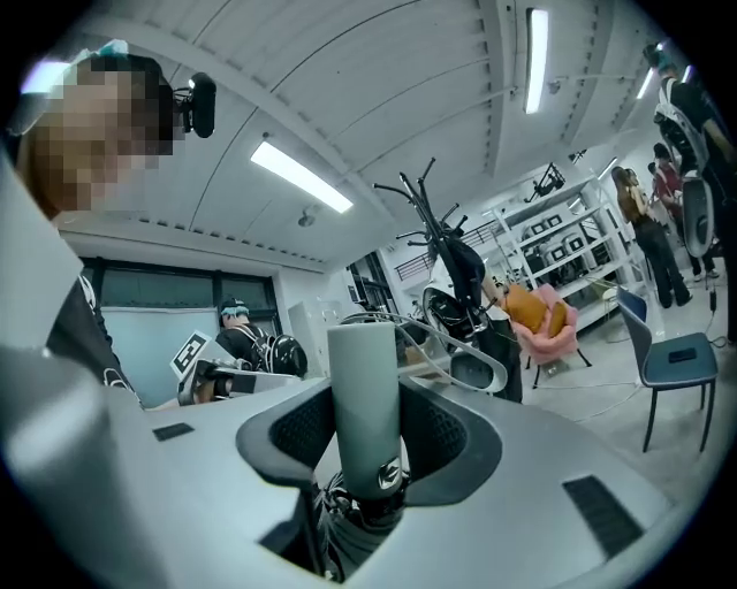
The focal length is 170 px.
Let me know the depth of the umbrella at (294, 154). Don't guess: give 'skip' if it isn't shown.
skip
